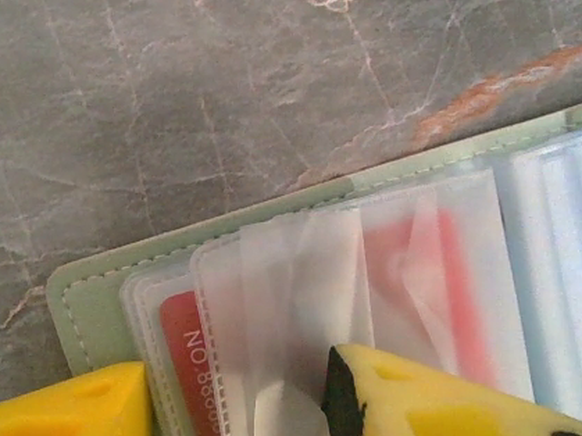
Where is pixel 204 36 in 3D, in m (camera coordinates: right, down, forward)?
(-0.015, -0.033, 0.095)

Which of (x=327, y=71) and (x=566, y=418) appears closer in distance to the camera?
(x=566, y=418)

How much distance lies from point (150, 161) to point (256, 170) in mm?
19

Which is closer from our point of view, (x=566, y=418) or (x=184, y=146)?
(x=566, y=418)

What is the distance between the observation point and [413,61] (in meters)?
0.105

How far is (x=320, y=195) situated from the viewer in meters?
0.103

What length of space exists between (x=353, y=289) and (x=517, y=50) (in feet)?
0.187

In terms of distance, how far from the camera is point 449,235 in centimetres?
10.5

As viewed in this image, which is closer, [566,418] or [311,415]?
[566,418]

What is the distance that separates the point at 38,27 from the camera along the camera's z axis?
0.088 meters

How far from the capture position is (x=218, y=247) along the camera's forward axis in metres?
0.097

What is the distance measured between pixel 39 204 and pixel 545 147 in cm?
9.4

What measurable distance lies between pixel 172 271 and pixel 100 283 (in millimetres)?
13

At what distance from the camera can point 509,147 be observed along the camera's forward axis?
110mm

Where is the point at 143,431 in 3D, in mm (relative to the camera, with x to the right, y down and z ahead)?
(-23, 33, 86)

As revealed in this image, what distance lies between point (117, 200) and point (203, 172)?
0.053 feet

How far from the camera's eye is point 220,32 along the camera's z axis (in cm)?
9.5

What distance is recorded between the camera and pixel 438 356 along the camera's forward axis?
0.350 ft

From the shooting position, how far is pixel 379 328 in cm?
10.3

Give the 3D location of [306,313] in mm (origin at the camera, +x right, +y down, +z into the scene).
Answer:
(2, 17, 99)

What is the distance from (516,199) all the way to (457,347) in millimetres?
30
